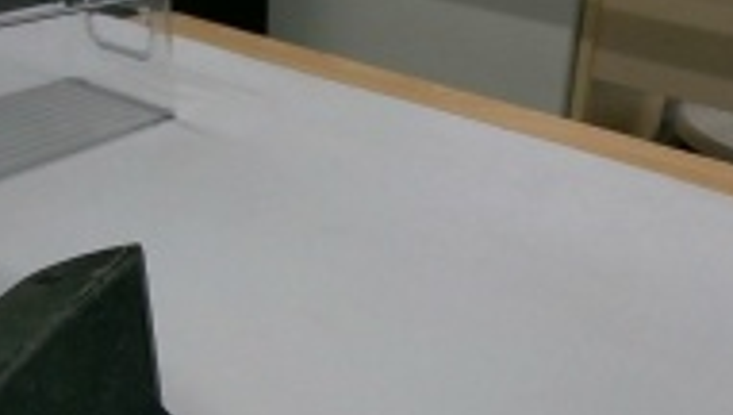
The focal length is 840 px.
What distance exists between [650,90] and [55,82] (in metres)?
1.279

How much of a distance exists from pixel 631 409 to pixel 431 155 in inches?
8.28

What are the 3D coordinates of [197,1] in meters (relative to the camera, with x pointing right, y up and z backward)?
(-0.309, 0.383, -1.611)

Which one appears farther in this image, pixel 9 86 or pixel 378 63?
pixel 378 63

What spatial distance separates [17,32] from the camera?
404 millimetres

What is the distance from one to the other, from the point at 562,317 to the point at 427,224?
0.288ft

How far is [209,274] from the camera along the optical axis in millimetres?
342

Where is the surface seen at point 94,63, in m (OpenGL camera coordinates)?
(-0.135, 0.072, -0.440)

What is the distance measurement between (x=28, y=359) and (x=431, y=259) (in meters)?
0.290

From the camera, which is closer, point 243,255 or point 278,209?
point 243,255

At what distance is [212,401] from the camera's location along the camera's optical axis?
10.76 inches

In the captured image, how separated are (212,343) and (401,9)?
1502mm

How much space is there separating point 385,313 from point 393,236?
0.197ft

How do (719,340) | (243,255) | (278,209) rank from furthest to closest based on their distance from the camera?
(278,209)
(243,255)
(719,340)

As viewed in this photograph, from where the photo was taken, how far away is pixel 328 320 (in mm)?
314

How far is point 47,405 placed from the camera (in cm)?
7.3

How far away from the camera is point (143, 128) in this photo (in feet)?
1.560

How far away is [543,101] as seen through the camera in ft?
5.258

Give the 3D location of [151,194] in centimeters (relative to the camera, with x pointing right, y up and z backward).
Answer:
(-9.8, 0.6, -40.3)

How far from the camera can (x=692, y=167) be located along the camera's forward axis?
50.2 cm

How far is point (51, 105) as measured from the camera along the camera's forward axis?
0.433m

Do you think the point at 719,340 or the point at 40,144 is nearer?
the point at 719,340

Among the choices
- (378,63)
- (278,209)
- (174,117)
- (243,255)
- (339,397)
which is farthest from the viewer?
(378,63)
